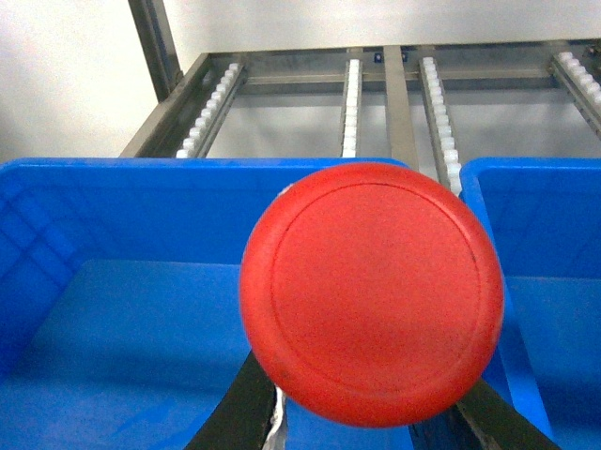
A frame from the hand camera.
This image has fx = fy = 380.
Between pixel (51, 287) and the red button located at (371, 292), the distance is 50.8 centimeters.
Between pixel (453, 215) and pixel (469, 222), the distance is 0.3 centimeters.
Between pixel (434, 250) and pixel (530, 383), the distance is 19.1 centimeters.
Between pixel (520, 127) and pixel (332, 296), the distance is 110.0 centimeters.
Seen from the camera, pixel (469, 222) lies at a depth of 6.4 centimeters.
